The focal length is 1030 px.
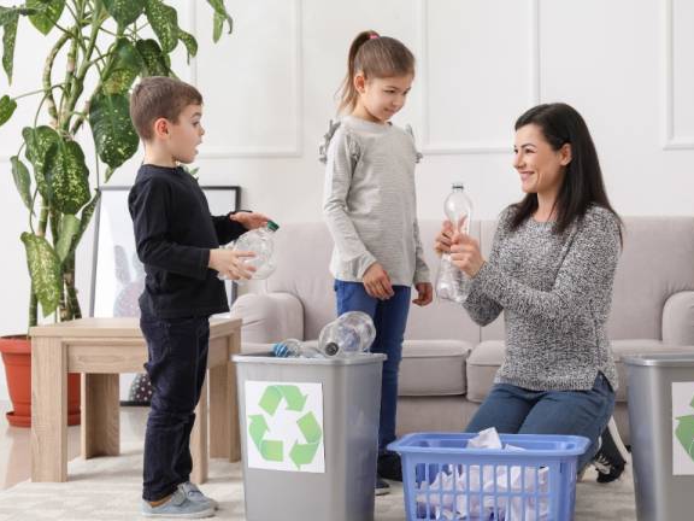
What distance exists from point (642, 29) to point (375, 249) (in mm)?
2097

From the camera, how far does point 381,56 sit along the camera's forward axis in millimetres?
2708

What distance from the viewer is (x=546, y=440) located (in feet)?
7.05

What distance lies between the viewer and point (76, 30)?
13.9 ft

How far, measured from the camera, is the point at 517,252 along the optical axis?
250cm

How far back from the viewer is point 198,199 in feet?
8.70

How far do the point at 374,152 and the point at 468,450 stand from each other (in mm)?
1017

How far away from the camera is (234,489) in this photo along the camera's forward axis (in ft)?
9.60

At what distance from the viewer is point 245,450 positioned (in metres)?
2.27

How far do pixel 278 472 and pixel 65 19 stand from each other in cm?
327

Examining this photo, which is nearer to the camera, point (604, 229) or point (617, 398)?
point (604, 229)

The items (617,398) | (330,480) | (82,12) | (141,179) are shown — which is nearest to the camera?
(330,480)

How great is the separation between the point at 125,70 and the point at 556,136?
2189mm

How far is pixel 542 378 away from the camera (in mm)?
2424

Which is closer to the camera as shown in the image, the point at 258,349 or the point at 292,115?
the point at 258,349

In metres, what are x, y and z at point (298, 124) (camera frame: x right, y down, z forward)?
(-0.21, -0.60, 4.55)

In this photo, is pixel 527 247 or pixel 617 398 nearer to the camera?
pixel 527 247

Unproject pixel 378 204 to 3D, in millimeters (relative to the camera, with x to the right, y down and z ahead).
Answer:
(86, -151, 2774)

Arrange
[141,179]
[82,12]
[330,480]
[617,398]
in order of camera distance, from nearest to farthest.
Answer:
[330,480], [141,179], [617,398], [82,12]

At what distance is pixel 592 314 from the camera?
2.39 m

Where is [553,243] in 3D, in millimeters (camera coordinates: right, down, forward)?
(491, -41, 2442)

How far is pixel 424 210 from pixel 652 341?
1.29 metres

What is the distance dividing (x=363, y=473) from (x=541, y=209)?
0.80 meters
